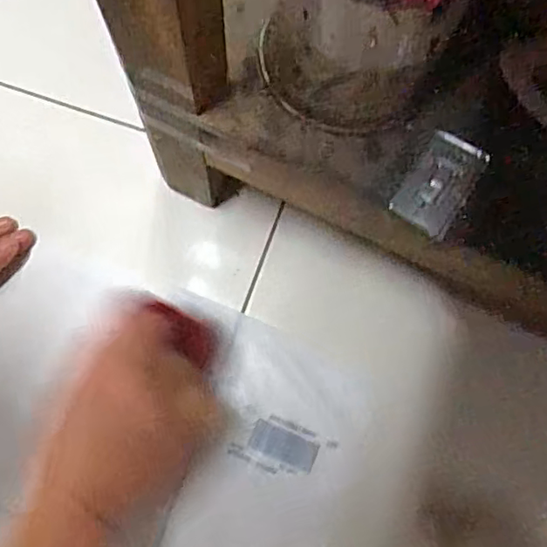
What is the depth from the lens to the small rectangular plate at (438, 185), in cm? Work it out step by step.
Edges: (464, 141), (413, 226)
Real size parallel to the image plane: about 5.4 cm
Apparent size = sqrt((464 - 413)^2 + (226 - 141)^2) = 99 px
Focal length: about 600 px
Depth = focal length * real size / apparent size = 600 * 5.4 / 99 = 32.7 cm
